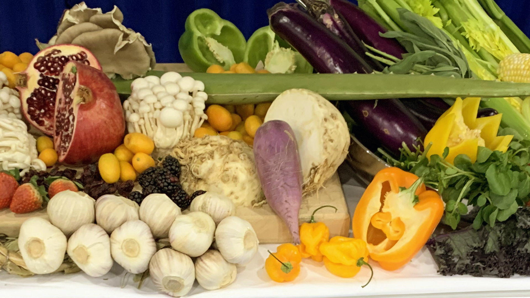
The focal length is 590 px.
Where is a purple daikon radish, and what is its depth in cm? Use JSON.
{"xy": [280, 172], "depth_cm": 67.1}
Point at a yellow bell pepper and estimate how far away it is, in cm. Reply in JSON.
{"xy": [466, 131], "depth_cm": 68.3}
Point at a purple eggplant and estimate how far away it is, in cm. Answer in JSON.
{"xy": [315, 41], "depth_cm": 79.3}
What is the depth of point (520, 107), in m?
0.821
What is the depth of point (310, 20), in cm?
80.0
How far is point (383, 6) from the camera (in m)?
0.889
